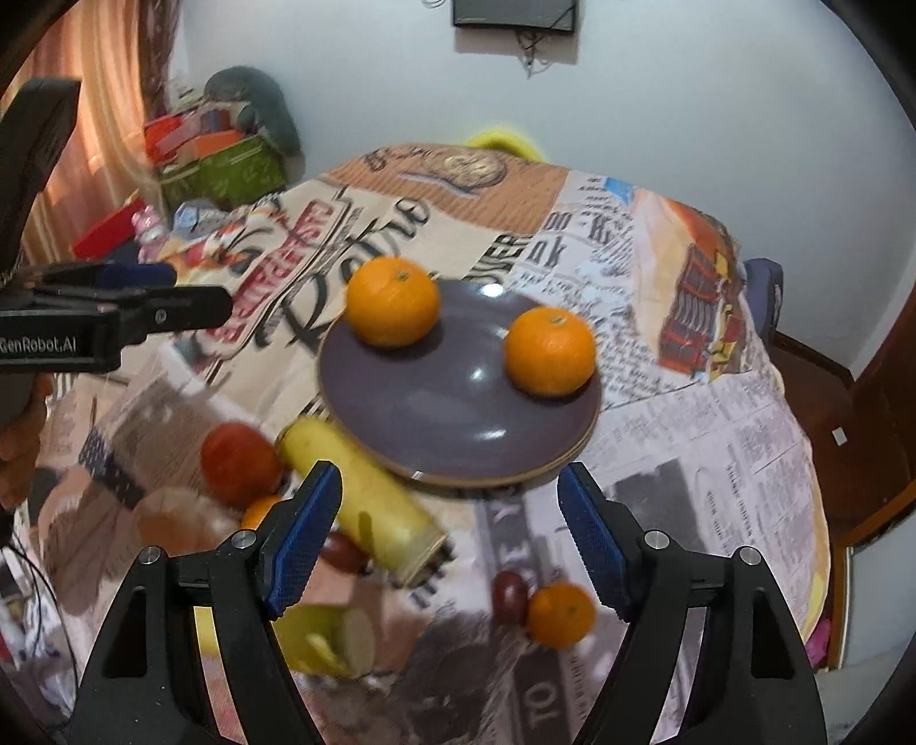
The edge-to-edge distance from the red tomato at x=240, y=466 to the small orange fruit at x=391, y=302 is 0.09 meters.
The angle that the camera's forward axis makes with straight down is 41 degrees.
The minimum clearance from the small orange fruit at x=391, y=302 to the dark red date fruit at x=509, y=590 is 0.15 meters.
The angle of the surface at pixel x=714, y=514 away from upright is 90 degrees.
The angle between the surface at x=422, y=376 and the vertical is 87 degrees.
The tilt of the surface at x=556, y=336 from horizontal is 18 degrees.
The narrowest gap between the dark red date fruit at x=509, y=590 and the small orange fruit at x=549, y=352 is 0.11 meters.
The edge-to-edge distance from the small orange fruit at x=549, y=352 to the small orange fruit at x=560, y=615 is 0.11 meters.
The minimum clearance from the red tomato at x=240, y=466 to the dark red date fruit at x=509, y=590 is 0.12 meters.
